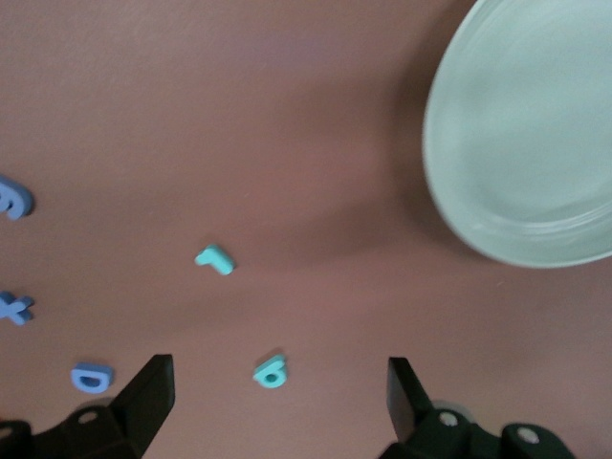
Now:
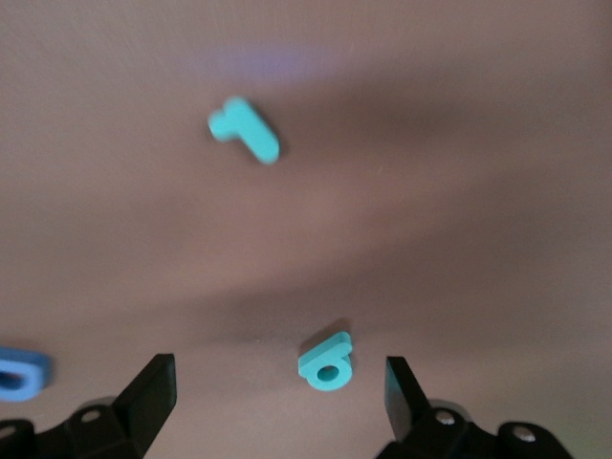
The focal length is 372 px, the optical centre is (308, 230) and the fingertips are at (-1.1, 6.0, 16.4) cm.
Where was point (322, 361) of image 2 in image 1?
[267, 371]
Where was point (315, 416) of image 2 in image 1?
[266, 403]
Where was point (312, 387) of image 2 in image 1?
[262, 386]
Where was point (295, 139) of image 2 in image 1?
[241, 260]
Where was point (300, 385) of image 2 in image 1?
[256, 385]
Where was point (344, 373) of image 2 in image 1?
[280, 378]
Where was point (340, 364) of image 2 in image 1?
[278, 373]
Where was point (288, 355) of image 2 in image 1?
[248, 367]
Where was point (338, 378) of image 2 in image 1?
[277, 381]
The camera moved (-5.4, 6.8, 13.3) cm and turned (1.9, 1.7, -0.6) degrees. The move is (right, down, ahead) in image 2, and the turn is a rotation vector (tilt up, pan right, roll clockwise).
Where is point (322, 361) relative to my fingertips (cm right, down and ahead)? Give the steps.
Same point in image 1: (267, 371)
Lens distortion: small
Corrected for the turn = (267, 371) rotated by (-1.9, -1.7, 0.6) degrees = (254, 385)
Parallax in x = 254 − 322 = -68 px
Pixels from centre = 254 − 308 = -54 px
Depth = (focal length × move right − pixels from centre × move ahead) ÷ parallax = (372 × (-5.4) − (-54) × 13.3) ÷ (-68) = (-2008.8 − (-718.2)) ÷ (-68) = -1290.6 ÷ (-68) = 19.0 cm
Right of the camera = (x − centre x) × depth ÷ focal length = (322 − 308) × 19.0 ÷ 372 = 0.7 cm
Down from the camera = (y − centre y) × depth ÷ focal length = (361 − 230) × 19.0 ÷ 372 = 6.7 cm
Offset = (right, down, depth) − fingertips = (0.7, 6.7, 19.0) − (-1.1, 6.0, 16.4) = (1.8, 0.7, 2.6) cm
Would closing now pinch that exact spot? no
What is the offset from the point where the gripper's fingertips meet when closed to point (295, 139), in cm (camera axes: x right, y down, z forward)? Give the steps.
Same point in image 1: (241, 260)
Lens distortion: small
Corrected for the turn = (241, 260) rotated by (-1.9, -1.7, 0.6) degrees = (229, 272)
Parallax in y = 272 − 139 = 133 px
Pixels from centre = 272 − 230 = 42 px
Depth = (focal length × move down − pixels from centre × move ahead) ÷ parallax = (372 × 6.8 − 42 × 13.3) ÷ 133 = (2529.6 − 558.6) ÷ 133 = 1971 ÷ 133 = 14.8 cm
Right of the camera = (x − centre x) × depth ÷ focal length = (295 − 308) × 14.8 ÷ 372 = -0.5 cm
Down from the camera = (y − centre y) × depth ÷ focal length = (139 − 230) × 14.8 ÷ 372 = -3.6 cm
Offset = (right, down, depth) − fingertips = (-0.5, -3.6, 14.8) − (-1.1, 6.0, 16.4) = (0.6, -9.6, -1.6) cm
Would closing now pinch that exact spot? no
